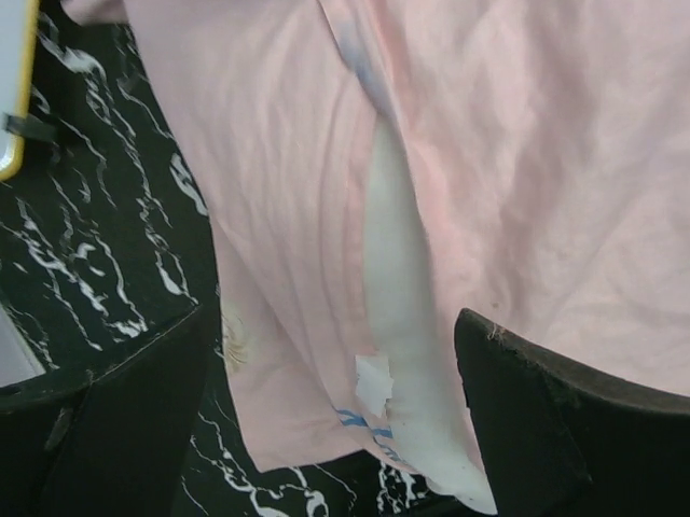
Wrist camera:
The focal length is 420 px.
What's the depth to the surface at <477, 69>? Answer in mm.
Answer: about 161 mm
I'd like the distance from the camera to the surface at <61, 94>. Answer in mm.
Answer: about 334 mm
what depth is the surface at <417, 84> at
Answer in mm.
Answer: about 163 mm
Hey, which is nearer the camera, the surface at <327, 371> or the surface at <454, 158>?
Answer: the surface at <454, 158>
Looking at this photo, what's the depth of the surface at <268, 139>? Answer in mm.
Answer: about 193 mm
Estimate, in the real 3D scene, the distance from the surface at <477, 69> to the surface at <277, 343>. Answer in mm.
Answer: about 266 mm
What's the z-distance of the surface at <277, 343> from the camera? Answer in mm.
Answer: about 360 mm
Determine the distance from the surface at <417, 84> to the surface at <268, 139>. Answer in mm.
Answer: about 70 mm
